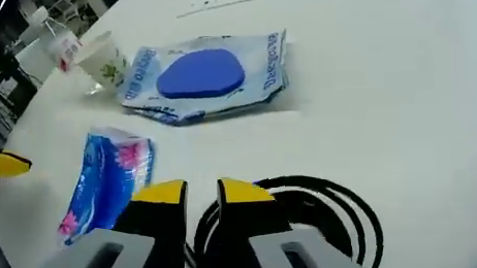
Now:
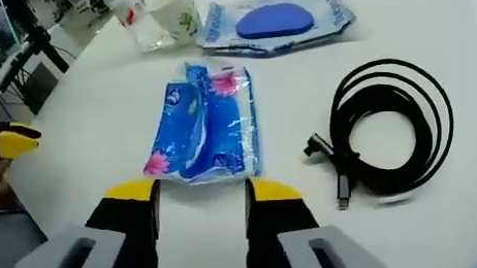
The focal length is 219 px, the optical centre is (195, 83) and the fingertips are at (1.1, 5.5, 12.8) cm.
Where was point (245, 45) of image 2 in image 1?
[157, 109]
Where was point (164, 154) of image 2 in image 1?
[75, 215]
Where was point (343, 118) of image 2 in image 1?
[207, 230]
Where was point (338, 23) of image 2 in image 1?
[267, 86]
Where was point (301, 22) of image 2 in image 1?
[228, 79]
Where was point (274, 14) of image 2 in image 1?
[200, 67]
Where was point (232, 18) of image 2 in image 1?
[160, 67]
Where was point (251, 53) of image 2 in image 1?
[163, 118]
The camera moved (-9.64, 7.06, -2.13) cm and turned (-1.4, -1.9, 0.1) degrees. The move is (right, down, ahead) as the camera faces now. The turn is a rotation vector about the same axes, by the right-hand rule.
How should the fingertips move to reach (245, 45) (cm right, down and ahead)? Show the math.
Match in image 1: (157, 109)
Lens distortion: small
Without the rotation = (157, 109) rotated by (1.4, 1.9, -0.1) degrees = (165, 104)
Parallax in x = 165 - 245 = -80 px
Pixels from centre = 165 - 195 = -30 px
Depth = (focal length × move right - pixels from centre × move ahead) / parallax = (219 × (-9.64) - (-30) × (-2.13)) / (-80) = (-2111.16 - 63.9) / (-80) = -2175.06 / (-80) = 27.2 cm
Right of the camera = (x - centre x) × depth / focal length = (245 - 195) × 27.2 / 219 = 6.2 cm
Down from the camera = (y - centre y) × depth / focal length = (45 - 83) × 27.2 / 219 = -4.7 cm
From the fingertips = (right, down, depth) - fingertips = (6.2, -4.7, 27.2) - (1.1, 5.5, 12.8) = (5.1, -10.2, 14.4) cm
Between the fingers? no
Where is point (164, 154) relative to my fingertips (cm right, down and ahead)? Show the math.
Match in image 1: (75, 215)
Lens distortion: too large to triangulate
Estimated depth ≈ 20.9 cm
Right of the camera ≈ -3.1 cm
Down from the camera ≈ 7.1 cm
From the fingertips = (right, down, depth) - fingertips = (-3.1, 7.1, 20.9) - (1.1, 5.5, 12.8) = (-4.2, 1.6, 8.1) cm
Between the fingers? no
